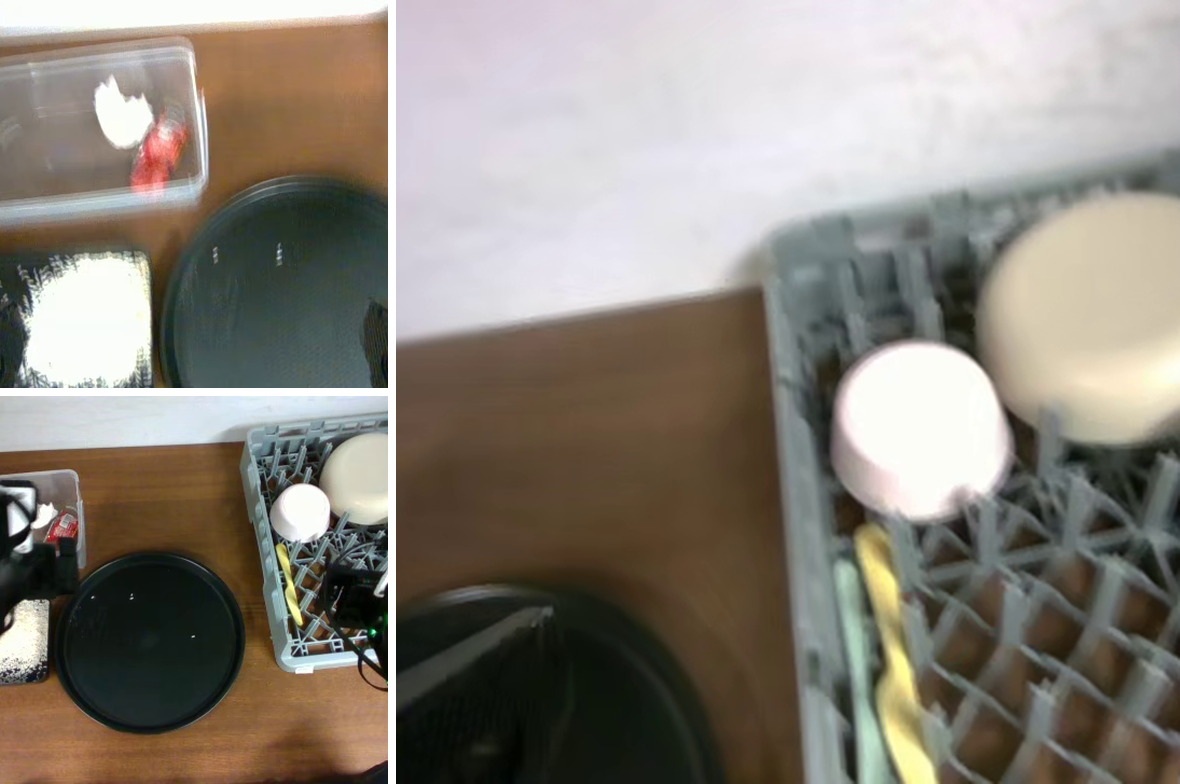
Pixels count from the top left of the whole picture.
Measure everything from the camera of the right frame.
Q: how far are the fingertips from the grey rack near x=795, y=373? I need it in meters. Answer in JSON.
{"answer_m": 0.398}
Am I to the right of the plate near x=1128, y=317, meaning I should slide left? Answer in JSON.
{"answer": false}
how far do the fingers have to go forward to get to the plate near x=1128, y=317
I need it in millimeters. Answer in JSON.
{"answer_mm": 351}
